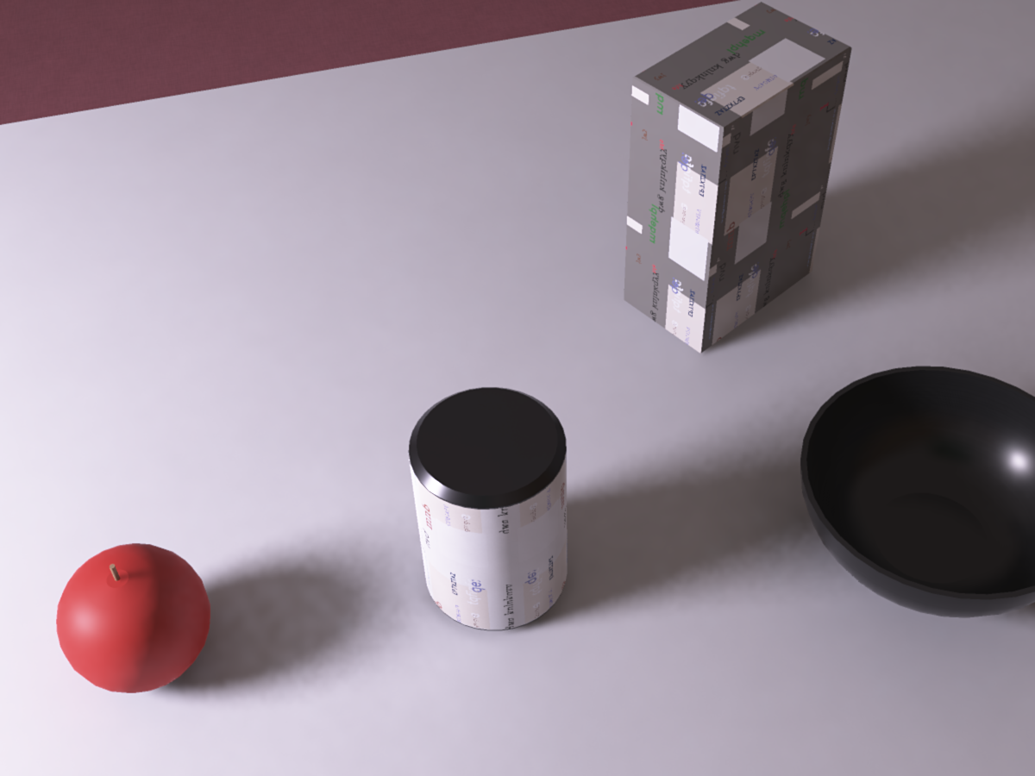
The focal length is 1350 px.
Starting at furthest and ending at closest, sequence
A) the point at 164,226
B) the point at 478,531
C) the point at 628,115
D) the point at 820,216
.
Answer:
the point at 628,115 → the point at 164,226 → the point at 820,216 → the point at 478,531

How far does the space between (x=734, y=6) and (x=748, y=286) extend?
0.356m

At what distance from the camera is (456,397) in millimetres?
649

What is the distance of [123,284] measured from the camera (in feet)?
2.858

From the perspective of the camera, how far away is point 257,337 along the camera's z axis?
0.835m

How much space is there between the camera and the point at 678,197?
75.0 cm

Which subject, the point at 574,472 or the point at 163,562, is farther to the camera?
the point at 574,472

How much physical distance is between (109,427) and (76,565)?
97mm

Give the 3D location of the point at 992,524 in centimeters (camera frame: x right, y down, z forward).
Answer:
(25.2, 7.3, 71.7)

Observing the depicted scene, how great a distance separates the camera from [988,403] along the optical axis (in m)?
0.725

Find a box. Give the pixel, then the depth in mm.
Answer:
[730,171], 719 mm

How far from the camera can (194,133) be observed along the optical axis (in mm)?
978

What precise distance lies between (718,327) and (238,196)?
1.138 ft

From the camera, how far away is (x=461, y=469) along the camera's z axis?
61.8cm

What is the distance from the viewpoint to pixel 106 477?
0.764m

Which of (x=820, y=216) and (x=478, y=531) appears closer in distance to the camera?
(x=478, y=531)

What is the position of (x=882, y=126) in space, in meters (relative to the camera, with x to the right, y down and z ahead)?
(0.259, -0.186, 0.960)

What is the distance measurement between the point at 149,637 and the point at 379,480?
0.562ft

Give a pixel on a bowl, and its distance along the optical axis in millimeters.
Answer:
[928, 488], 735 millimeters
